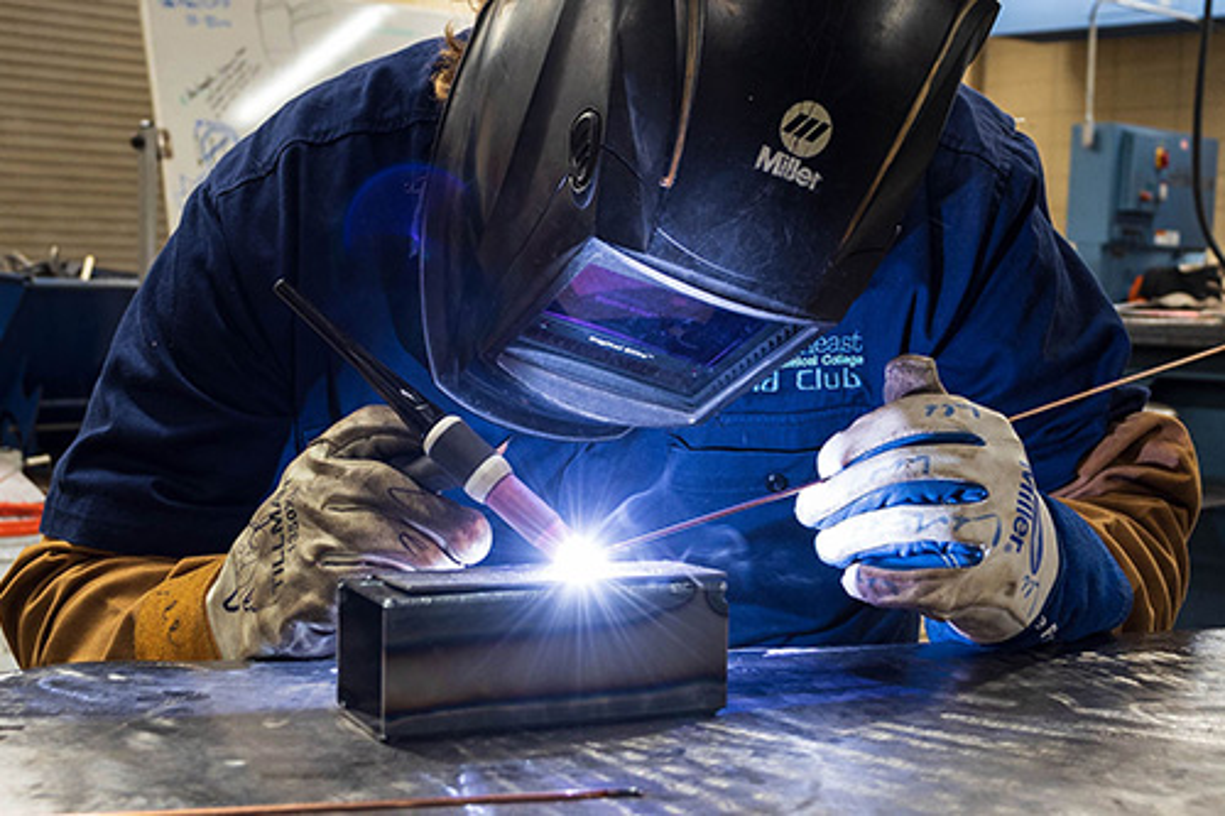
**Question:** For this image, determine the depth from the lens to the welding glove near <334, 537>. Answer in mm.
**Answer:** 897 millimetres.

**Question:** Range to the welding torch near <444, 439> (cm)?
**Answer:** 88.0 centimetres.

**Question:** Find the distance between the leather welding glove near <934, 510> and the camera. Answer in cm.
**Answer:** 88.3 centimetres.

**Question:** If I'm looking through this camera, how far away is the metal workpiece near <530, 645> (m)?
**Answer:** 0.770 metres.

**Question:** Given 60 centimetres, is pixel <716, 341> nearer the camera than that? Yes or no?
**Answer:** No.

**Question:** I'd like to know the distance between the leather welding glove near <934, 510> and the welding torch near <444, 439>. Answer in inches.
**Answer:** 8.7 inches.

